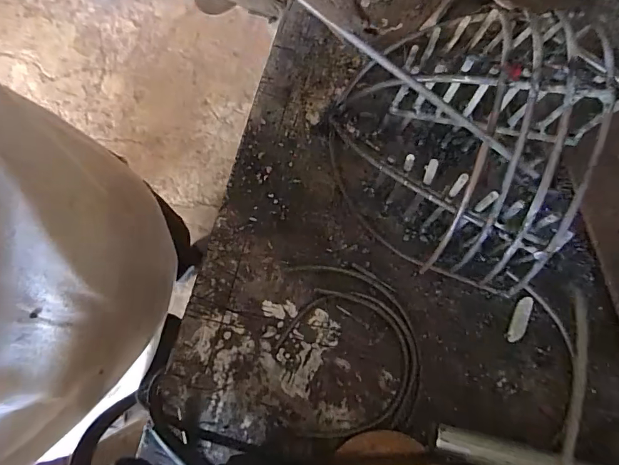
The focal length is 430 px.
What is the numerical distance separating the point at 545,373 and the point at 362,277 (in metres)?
0.166

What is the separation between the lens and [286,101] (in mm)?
401

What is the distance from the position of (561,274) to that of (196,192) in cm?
113.0

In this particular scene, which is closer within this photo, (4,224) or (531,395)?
(4,224)

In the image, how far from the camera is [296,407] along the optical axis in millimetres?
346

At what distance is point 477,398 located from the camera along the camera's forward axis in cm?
34.8

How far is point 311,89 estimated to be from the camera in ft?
1.331

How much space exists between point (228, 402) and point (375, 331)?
0.431ft

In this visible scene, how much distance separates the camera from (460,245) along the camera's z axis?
0.369 meters

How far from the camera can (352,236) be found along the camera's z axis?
14.97 inches

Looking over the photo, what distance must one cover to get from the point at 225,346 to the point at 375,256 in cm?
14.8

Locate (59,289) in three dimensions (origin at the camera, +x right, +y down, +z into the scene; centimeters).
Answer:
(-14.4, 3.3, 24.9)

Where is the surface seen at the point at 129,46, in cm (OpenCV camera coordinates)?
(-60.8, -62.8, 146.4)

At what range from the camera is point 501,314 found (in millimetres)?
361

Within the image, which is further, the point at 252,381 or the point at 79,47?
the point at 79,47

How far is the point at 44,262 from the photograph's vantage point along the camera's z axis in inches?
9.42

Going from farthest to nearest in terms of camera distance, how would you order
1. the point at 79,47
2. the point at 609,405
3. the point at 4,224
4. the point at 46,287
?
the point at 79,47 → the point at 609,405 → the point at 46,287 → the point at 4,224

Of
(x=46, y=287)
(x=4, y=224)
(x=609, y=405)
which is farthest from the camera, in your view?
(x=609, y=405)

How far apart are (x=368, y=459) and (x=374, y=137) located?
26.7 cm

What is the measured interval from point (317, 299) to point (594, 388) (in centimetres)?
23.0

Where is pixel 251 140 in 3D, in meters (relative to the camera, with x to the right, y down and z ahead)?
(-0.053, -0.083, 0.391)

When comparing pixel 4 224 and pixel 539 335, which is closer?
pixel 4 224

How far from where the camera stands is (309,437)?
338 millimetres
